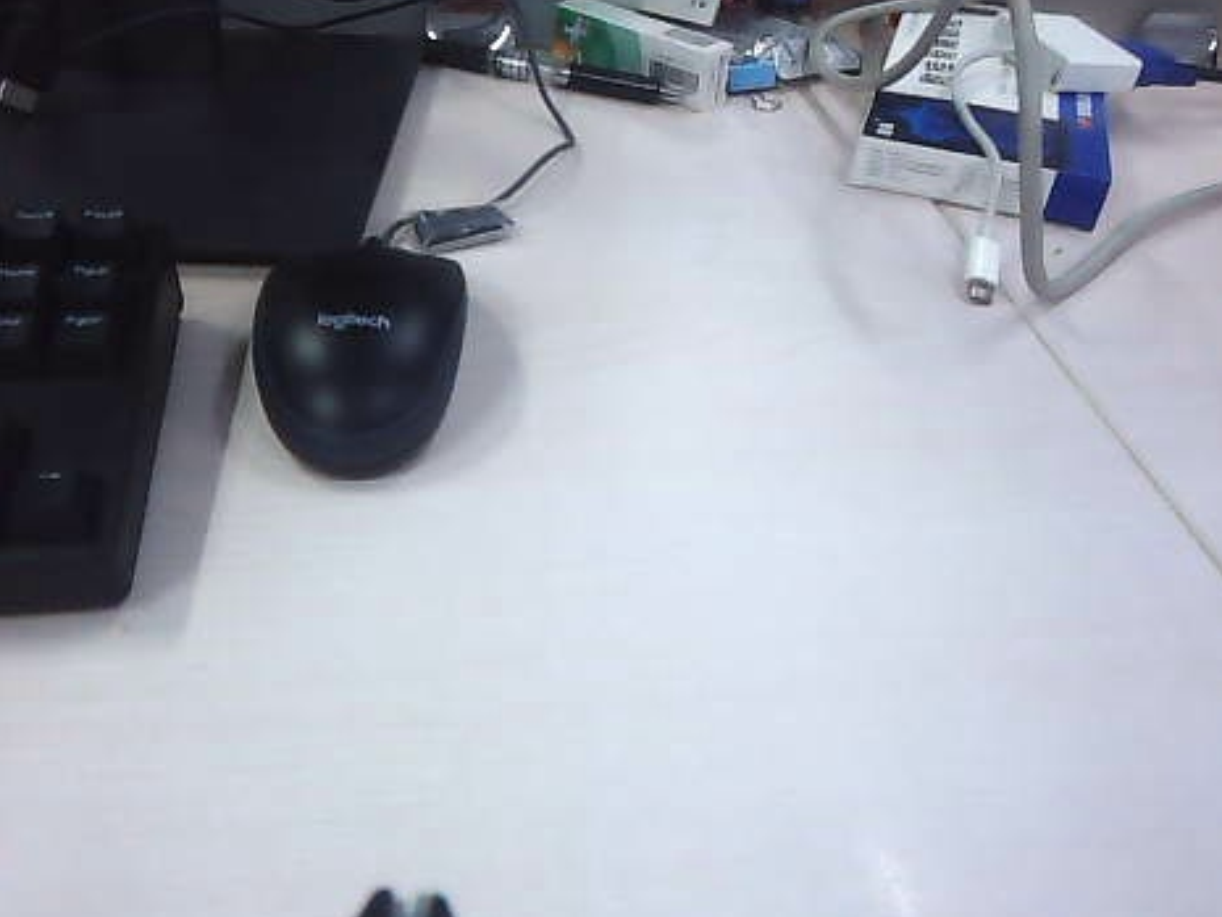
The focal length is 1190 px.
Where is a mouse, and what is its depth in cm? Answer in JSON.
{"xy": [358, 329], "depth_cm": 33.0}
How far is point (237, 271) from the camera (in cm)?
41.6
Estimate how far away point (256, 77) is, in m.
0.534
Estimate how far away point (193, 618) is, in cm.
28.5
